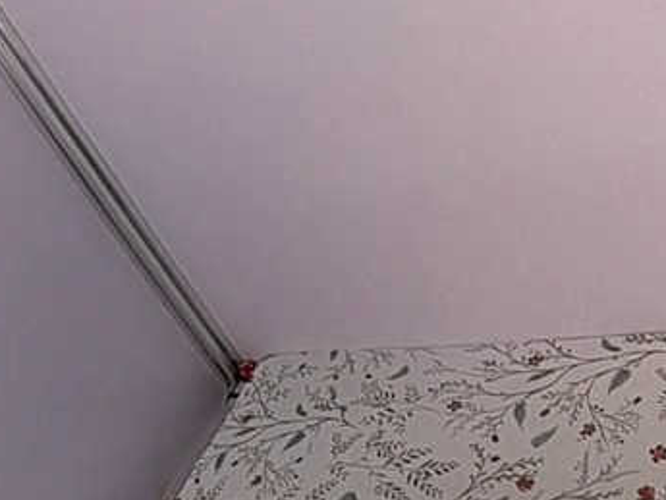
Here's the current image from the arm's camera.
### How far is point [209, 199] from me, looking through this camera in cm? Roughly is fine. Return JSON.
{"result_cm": 71}

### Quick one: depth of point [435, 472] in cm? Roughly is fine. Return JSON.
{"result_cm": 57}

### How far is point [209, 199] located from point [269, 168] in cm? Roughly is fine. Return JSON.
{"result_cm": 10}

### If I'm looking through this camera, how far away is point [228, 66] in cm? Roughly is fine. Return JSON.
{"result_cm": 60}

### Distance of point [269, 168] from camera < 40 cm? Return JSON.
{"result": false}

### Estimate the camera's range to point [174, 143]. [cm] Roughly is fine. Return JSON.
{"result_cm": 68}

